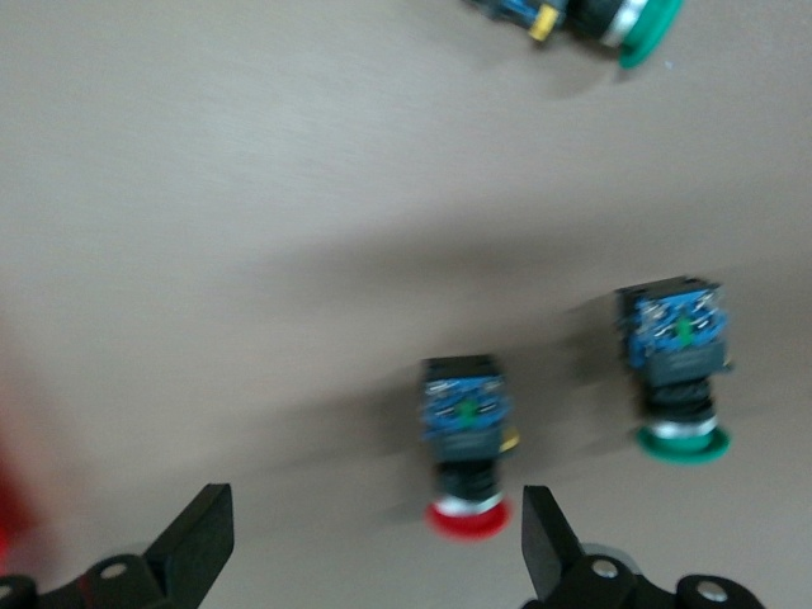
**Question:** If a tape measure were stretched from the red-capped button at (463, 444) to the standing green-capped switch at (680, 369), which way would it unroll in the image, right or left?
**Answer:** right

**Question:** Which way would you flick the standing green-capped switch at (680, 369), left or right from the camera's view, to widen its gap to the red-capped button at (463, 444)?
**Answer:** right

